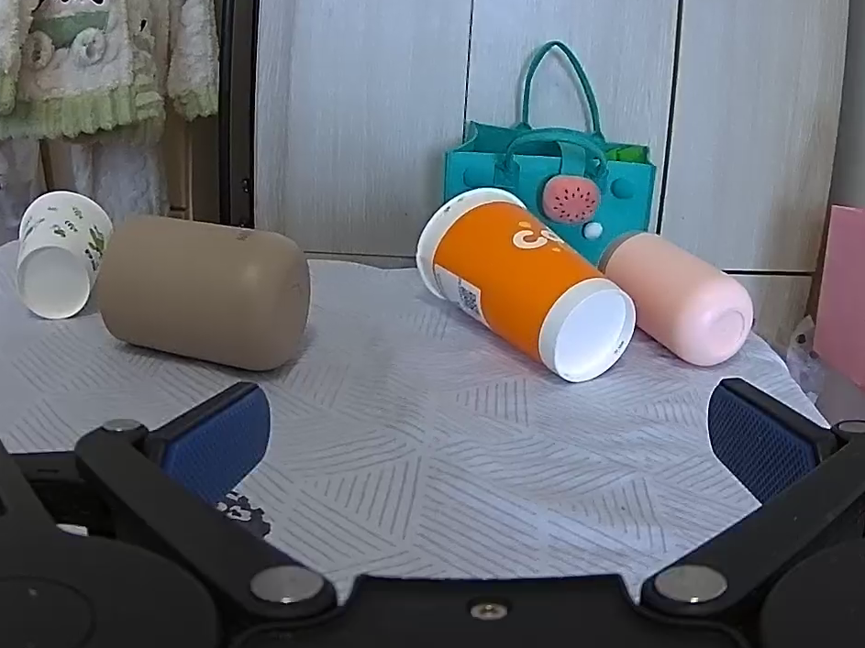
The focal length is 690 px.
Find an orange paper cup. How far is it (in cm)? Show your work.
Position in the image: (485, 253)
Endpoints: (495, 333), (558, 237)
Size in the image = sqrt((558 - 495)^2 + (333 - 237)^2) = 115 px
Real size: about 6.7 cm
Depth = focal length * real size / size in the image = 690 * 6.7 / 115 = 40.2 cm
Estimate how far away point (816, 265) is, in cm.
121.9
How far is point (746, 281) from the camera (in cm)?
121.7
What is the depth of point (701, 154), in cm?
114.6
